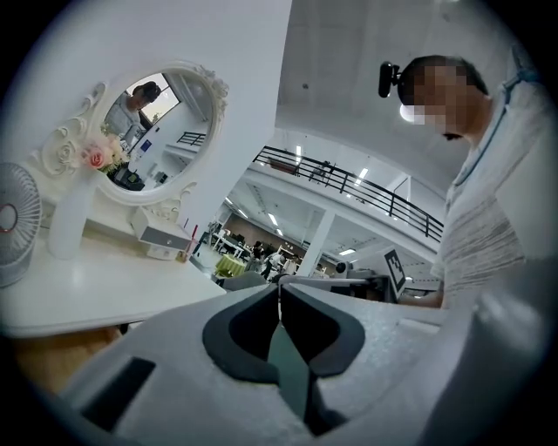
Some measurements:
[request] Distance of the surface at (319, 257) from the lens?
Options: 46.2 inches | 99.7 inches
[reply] 99.7 inches
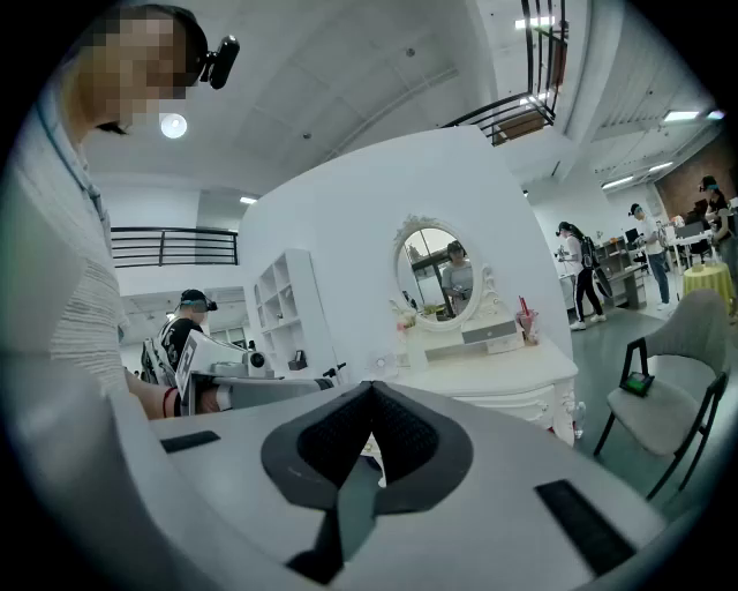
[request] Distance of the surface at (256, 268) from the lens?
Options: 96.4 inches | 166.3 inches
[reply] 96.4 inches
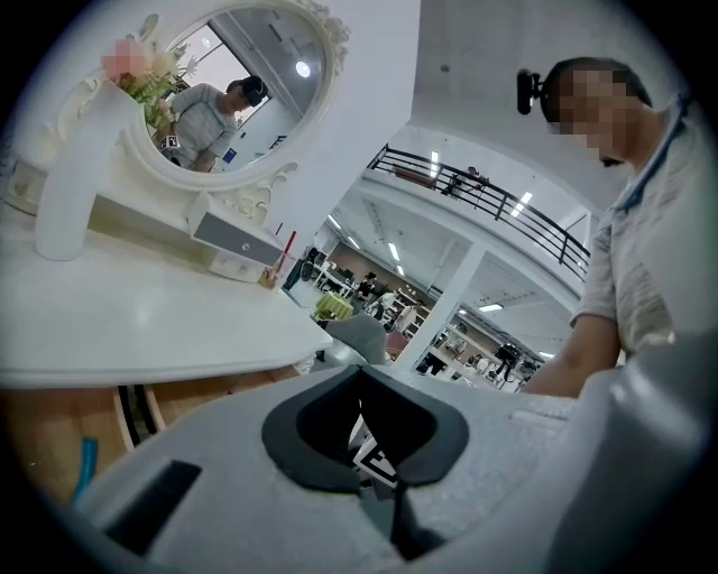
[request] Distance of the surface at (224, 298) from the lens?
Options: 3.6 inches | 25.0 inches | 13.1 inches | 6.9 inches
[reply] 13.1 inches
